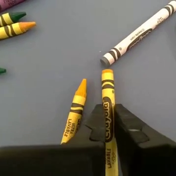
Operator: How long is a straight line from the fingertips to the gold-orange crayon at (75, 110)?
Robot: 25 mm
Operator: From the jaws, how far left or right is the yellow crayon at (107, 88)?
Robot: Left 2 mm
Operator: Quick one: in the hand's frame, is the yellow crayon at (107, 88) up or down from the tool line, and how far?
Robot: Up 18 mm
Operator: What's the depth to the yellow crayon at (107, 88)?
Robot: 106 mm
